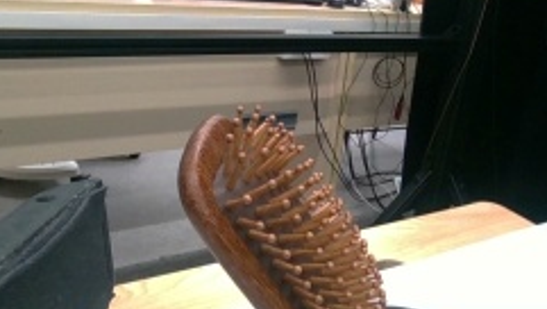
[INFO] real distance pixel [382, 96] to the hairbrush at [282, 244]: 1.64 metres
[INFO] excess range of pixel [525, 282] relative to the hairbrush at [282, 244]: 0.29 metres
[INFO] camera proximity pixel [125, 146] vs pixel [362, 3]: pixel [125, 146]
